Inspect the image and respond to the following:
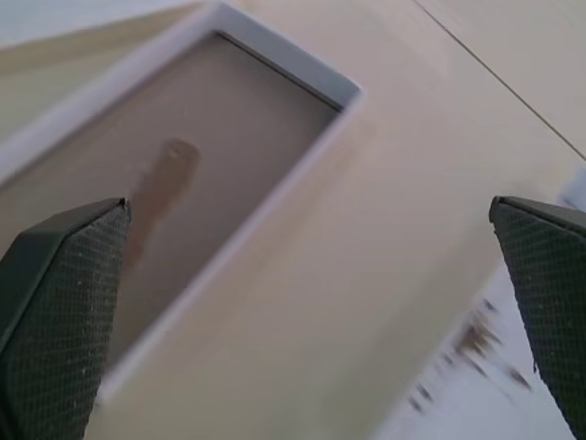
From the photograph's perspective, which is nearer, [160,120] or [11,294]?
[11,294]

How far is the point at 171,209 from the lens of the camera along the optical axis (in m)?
0.215

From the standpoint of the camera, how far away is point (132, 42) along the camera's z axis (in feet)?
0.870

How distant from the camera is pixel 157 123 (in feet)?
0.783

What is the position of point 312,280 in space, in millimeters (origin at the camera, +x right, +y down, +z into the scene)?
(8, 24, 220)

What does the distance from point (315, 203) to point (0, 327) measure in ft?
0.612

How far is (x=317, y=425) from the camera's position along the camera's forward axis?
191 mm

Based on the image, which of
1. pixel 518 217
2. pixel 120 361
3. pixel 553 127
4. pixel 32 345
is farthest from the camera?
pixel 553 127

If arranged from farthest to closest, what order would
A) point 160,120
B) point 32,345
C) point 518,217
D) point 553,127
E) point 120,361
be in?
point 553,127 → point 160,120 → point 120,361 → point 518,217 → point 32,345

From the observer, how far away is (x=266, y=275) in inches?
8.43

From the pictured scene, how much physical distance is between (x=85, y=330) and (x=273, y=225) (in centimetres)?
15.1

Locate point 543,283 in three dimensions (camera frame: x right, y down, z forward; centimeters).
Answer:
(4.0, 1.0, 8.7)

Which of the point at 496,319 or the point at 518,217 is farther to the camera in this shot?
the point at 496,319

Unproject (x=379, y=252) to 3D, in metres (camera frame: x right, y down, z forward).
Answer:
(0.038, 0.014, 0.236)

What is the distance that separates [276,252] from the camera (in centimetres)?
22.1

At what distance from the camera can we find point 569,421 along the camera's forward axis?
3.25 inches

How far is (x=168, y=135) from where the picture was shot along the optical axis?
236 mm

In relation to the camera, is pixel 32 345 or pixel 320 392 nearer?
pixel 32 345

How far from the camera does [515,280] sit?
0.098 m

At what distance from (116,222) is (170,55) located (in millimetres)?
199

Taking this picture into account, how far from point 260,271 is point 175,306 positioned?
0.125 feet

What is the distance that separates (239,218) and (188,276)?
0.112 feet
